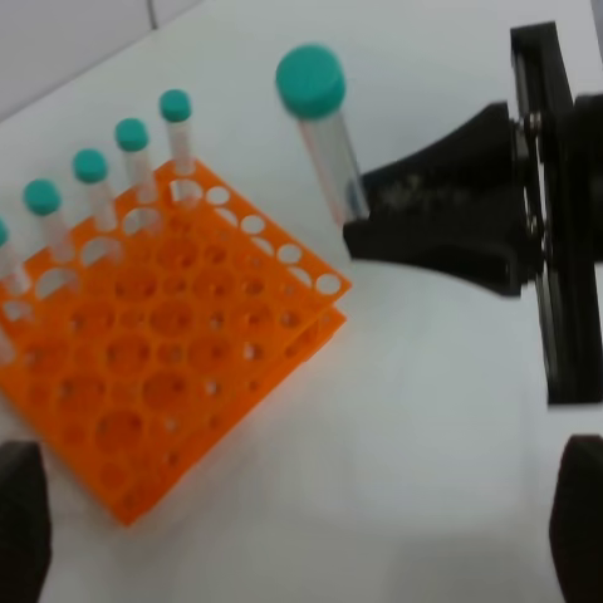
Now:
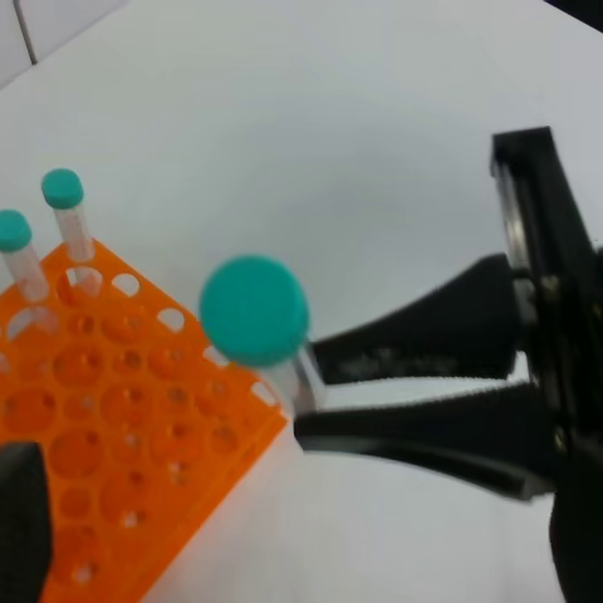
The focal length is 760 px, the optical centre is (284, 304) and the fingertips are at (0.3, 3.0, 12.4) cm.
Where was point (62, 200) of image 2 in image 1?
[174, 113]
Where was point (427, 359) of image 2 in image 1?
[447, 189]
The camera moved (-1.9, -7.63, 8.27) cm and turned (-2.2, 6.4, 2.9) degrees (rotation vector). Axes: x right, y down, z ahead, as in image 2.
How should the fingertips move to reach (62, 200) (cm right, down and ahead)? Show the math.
Same point in image 1: (174, 113)
Lens distortion: small
With the camera's turn undone = (174, 113) rotated by (2.2, -6.4, -2.9) degrees = (73, 85)
Shift in y = 85 - 200 = -115 px
Pixels from centre = 85 - 304 = -219 px
Depth = (focal length × move down - pixels from centre × move ahead) / shift = (760 × (-7.63) - (-219) × 8.27) / (-115) = (-5798.8 - (-1811.13)) / (-115) = -3987.67 / (-115) = 34.7 cm
Right of the camera = (x - centre x) × depth / focal length = (62 - 284) × 34.7 / 760 = -10.1 cm
Down from the camera = (y - centre y) × depth / focal length = (200 - 304) × 34.7 / 760 = -4.7 cm
From the fingertips = (right, down, depth) - fingertips = (-10.1, -4.7, 34.7) - (0.3, 3.0, 12.4) = (-10.4, -7.7, 22.3) cm
Between the fingers? no
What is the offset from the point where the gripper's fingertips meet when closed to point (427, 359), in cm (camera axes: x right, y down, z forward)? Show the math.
Same point in image 1: (447, 189)
Lens distortion: small
With the camera's turn undone = (447, 189) rotated by (2.2, -6.4, -2.9) degrees = (354, 155)
Shift in y = 155 - 359 = -204 px
Pixels from centre = 155 - 304 = -149 px
Depth = (focal length × move down - pixels from centre × move ahead) / shift = (760 × (-7.63) - (-149) × 8.27) / (-204) = (-5798.8 - (-1232.23)) / (-204) = -4566.57 / (-204) = 22.4 cm
Right of the camera = (x - centre x) × depth / focal length = (427 - 284) × 22.4 / 760 = 4.2 cm
Down from the camera = (y - centre y) × depth / focal length = (359 - 304) × 22.4 / 760 = 1.6 cm
From the fingertips = (right, down, depth) - fingertips = (4.2, 1.6, 22.4) - (0.3, 3.0, 12.4) = (3.9, -1.4, 10.0) cm
Between the fingers? no
